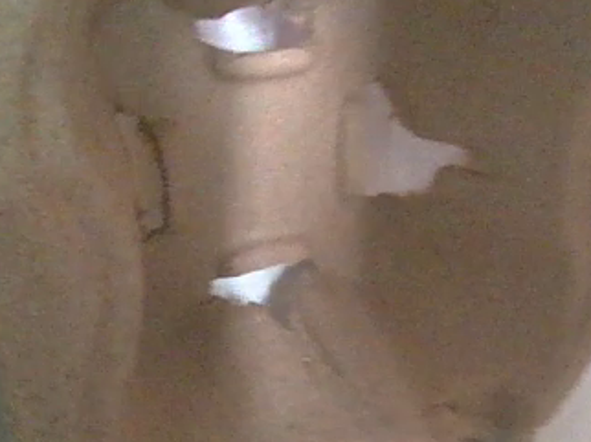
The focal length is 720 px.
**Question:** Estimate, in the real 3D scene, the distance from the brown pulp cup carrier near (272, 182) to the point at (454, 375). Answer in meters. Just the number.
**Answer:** 0.05

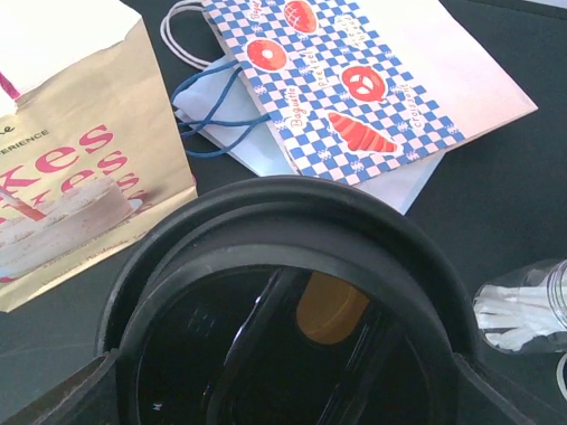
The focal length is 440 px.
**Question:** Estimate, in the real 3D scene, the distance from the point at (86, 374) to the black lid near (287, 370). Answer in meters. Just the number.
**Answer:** 0.04

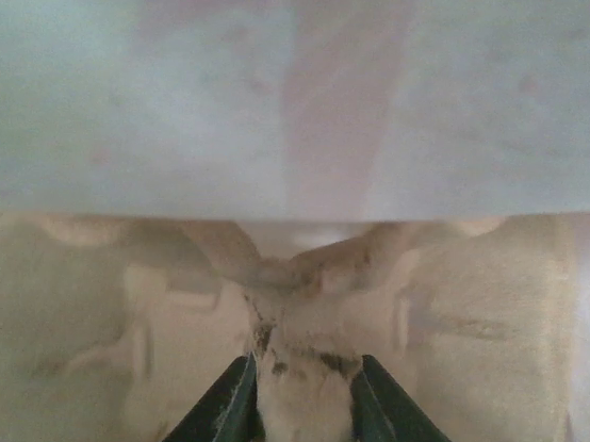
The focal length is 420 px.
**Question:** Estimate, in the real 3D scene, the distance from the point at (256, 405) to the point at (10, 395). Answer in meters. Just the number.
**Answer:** 0.08

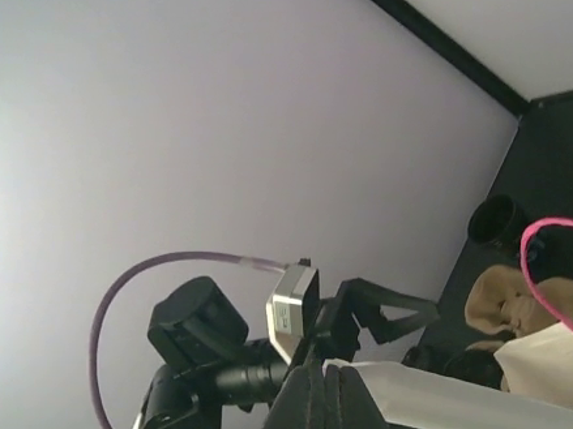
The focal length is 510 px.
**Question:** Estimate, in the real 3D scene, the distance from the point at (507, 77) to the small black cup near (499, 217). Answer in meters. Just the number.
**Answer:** 0.36

